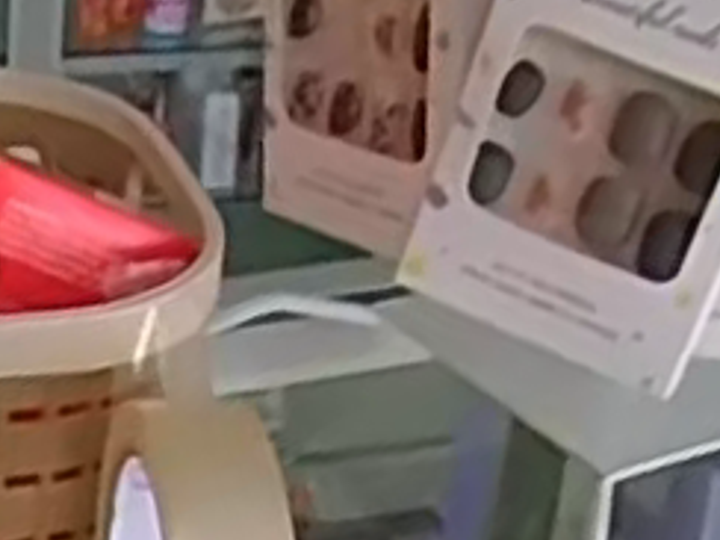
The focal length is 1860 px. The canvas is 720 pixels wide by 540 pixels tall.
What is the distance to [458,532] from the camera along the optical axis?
33.17 inches

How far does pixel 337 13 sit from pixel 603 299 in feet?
0.337

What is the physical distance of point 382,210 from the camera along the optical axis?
47.1 cm

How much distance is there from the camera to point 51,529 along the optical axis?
433 mm

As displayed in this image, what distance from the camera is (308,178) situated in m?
0.485

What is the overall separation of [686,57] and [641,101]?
1.7cm

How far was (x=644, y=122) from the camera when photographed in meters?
0.421

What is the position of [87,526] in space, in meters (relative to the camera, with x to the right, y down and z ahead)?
(-0.064, 0.060, 0.436)

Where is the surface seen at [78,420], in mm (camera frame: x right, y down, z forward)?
(-64, 34, 420)

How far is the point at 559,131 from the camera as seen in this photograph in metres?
0.427

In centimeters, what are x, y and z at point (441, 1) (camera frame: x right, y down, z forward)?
(1.9, -6.3, 43.8)

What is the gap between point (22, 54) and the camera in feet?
6.035

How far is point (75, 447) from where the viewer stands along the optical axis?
423mm

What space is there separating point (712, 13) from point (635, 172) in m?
0.041

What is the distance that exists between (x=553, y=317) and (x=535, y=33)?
6.6 cm

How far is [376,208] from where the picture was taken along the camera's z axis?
472 mm
